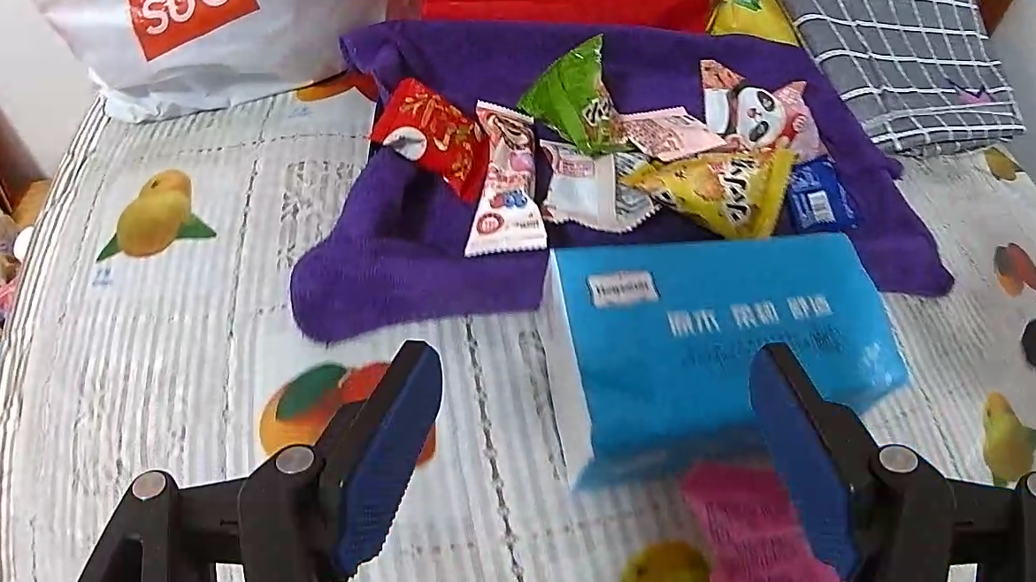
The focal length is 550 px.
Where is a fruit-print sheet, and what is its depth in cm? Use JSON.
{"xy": [170, 356], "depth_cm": 20.3}
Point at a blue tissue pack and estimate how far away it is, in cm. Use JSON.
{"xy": [651, 336], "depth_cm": 20.2}
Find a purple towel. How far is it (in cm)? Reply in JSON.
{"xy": [391, 264], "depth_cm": 22.5}
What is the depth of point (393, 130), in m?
0.272
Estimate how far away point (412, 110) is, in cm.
28.3
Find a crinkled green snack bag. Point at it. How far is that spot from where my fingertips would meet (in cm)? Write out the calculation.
Where the fingertips would meet: pixel (593, 352), depth ≈ 13.1 cm
Crinkled green snack bag: pixel (568, 96), depth ≈ 30.5 cm
Ahead = object depth − fingertip depth = 30.5 − 13.1 = 17.4 cm
Right of the fingertips ≈ -1.5 cm
Down from the fingertips ≈ -9.9 cm
Total distance = √(ahead² + right² + down²) = √(17.4² + (-1.5)² + (-9.9)²) = 20.1 cm
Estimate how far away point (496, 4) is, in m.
0.362
